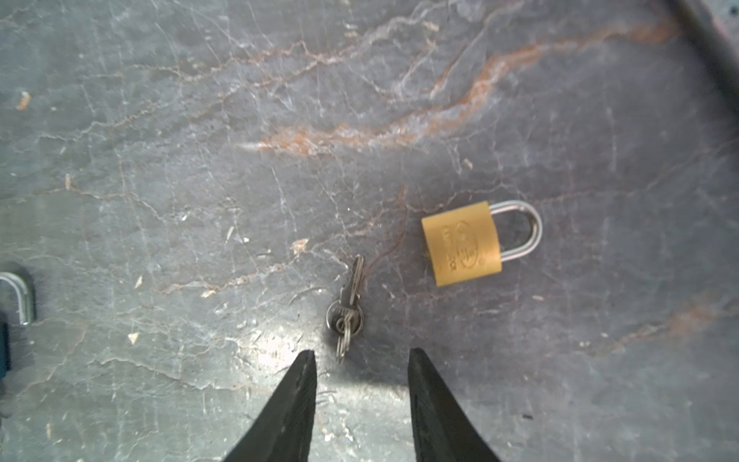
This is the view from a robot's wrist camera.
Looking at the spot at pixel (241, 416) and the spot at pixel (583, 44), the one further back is the spot at pixel (241, 416).
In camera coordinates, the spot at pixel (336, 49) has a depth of 10.3 cm.
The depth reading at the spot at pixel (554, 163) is 9.8 cm.
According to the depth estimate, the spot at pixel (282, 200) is 10.9 cm from the camera.
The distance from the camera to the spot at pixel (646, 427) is 10.0 cm.
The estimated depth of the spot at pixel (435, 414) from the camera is 6.4 cm.
